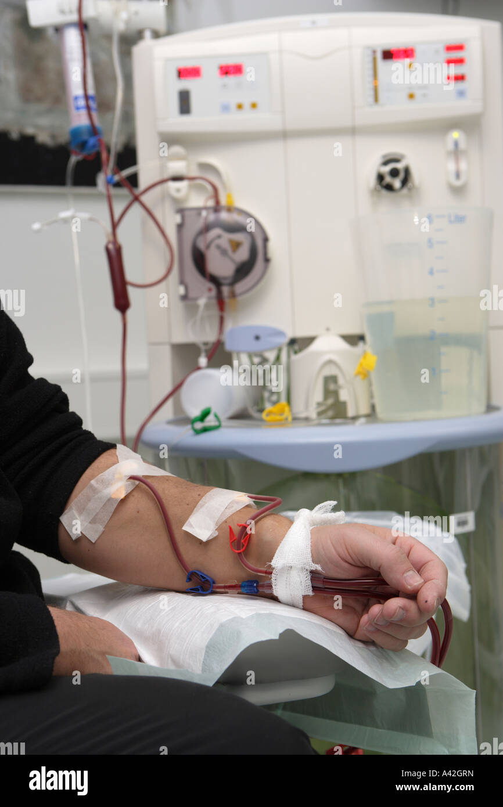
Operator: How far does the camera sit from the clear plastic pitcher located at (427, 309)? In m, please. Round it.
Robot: 1.3 m.
